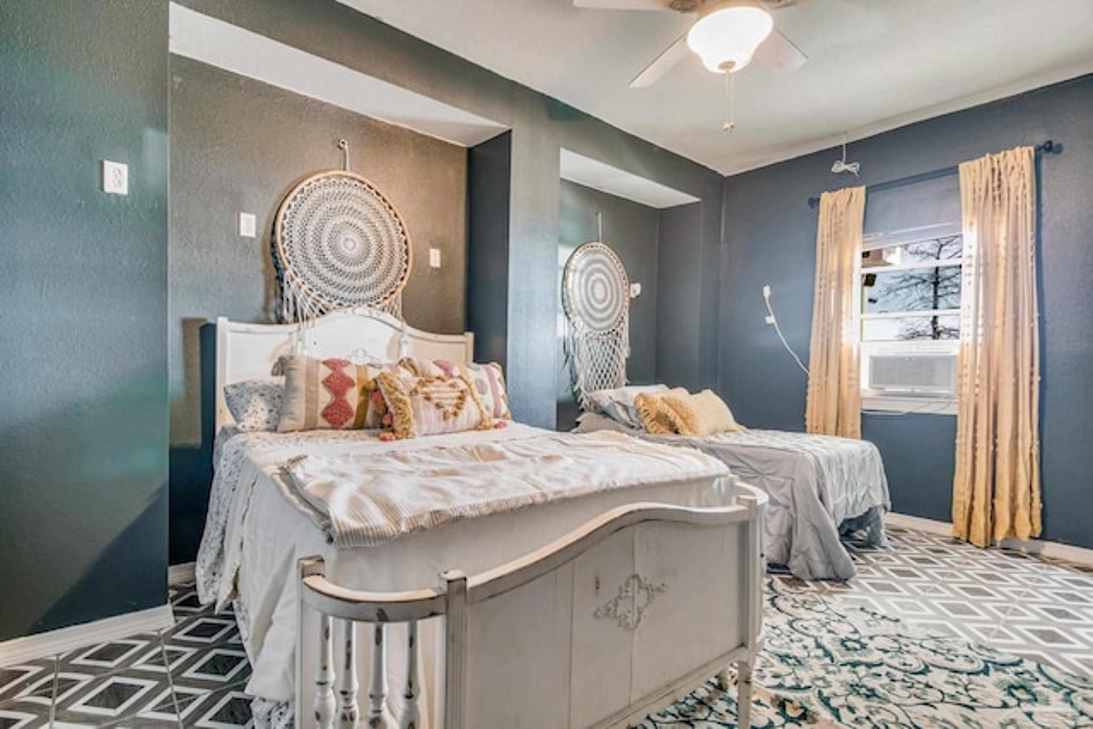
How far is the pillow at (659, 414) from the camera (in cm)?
333.8
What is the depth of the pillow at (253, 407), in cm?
226.4
